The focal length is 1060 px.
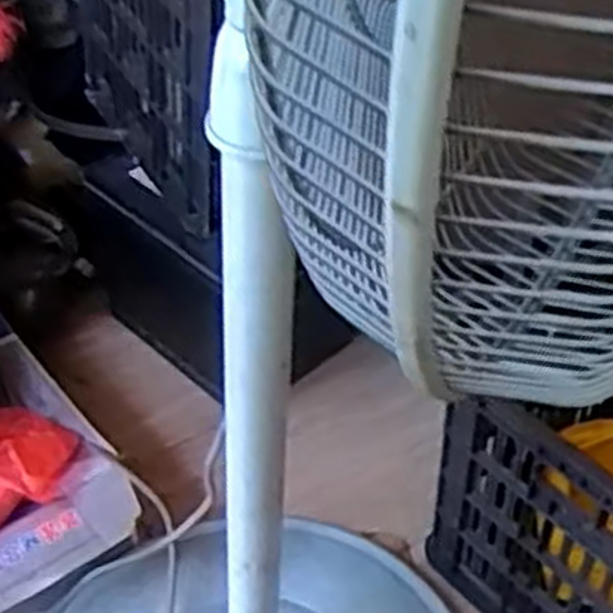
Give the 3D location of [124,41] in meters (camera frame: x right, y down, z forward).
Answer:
(-0.165, -0.238, 0.981)

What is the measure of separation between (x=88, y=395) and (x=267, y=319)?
2.042 feet

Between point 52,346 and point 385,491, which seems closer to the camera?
point 385,491

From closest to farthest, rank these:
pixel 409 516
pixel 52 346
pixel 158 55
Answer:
pixel 158 55, pixel 409 516, pixel 52 346

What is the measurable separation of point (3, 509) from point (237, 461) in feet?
1.032

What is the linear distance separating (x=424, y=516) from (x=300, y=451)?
0.158 meters

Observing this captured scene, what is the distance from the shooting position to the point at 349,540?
973 mm

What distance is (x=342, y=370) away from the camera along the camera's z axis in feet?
3.799

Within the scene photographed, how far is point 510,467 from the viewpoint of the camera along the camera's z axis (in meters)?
0.806

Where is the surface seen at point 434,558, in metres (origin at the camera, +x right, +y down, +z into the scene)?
(0.122, 0.240, 0.993)

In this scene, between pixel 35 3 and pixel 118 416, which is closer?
pixel 118 416

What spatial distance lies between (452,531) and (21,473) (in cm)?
37.5

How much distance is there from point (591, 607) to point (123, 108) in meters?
0.614

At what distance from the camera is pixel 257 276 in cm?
53.2

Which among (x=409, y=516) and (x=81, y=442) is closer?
(x=81, y=442)

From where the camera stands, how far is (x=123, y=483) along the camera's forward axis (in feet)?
2.938

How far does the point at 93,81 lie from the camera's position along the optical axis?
1.077m

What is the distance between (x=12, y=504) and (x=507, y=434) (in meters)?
0.407

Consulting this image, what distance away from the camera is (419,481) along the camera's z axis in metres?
1.047

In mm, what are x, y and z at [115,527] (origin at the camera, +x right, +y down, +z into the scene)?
(-162, 187, 879)

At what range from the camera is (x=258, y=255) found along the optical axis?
20.55 inches

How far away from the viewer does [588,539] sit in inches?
30.31

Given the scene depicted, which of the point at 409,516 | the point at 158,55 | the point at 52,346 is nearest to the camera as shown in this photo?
the point at 158,55
